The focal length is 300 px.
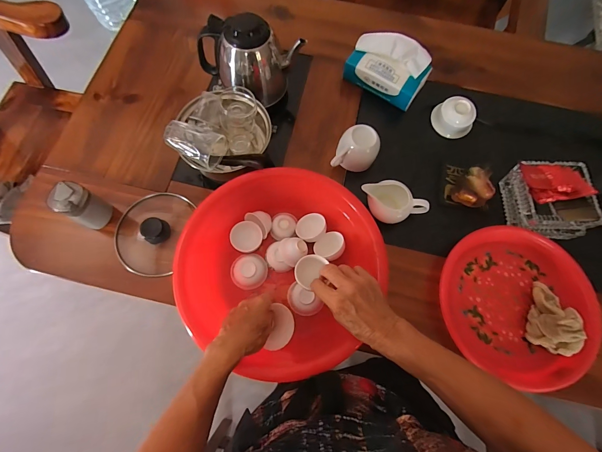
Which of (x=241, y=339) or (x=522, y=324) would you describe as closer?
(x=241, y=339)

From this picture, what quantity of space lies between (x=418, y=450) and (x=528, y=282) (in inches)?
16.07

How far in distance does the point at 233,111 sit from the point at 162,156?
17.6 cm

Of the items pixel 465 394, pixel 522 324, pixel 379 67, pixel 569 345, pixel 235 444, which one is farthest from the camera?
pixel 379 67

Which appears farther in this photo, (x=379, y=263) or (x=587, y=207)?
(x=587, y=207)

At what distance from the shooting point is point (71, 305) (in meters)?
1.240

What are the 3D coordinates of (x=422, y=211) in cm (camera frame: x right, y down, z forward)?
(21.5, -2.5, 53.4)

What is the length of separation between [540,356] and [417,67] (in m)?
0.555

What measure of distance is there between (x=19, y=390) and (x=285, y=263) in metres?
1.342

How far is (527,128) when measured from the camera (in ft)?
2.145

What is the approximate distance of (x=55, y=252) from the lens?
57.4 centimetres

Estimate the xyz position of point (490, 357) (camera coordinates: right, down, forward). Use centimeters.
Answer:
(30.2, 21.1, 48.3)

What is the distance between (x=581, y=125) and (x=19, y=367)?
1.882 m

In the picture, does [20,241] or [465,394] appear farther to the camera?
[20,241]

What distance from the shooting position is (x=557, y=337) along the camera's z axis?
45.5 centimetres

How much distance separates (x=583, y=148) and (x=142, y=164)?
35.76 inches

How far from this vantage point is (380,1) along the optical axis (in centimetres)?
129.8

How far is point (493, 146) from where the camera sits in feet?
2.175

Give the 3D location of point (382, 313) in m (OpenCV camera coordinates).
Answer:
(0.101, 0.109, 0.374)

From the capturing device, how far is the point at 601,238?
543mm

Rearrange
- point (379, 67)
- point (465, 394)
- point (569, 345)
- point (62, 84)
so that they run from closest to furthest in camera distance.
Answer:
point (465, 394) → point (569, 345) → point (379, 67) → point (62, 84)

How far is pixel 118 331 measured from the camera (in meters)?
1.249

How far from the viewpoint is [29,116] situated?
3.288 feet
